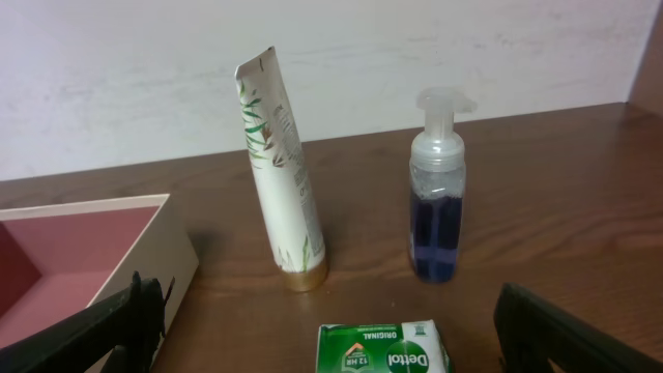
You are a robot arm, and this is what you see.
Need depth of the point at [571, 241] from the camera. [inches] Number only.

13.0

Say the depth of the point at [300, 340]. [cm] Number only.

27.4

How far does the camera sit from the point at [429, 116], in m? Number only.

0.259

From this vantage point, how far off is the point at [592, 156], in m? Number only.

0.459

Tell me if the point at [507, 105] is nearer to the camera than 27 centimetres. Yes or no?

No

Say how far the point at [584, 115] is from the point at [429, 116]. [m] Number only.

0.489

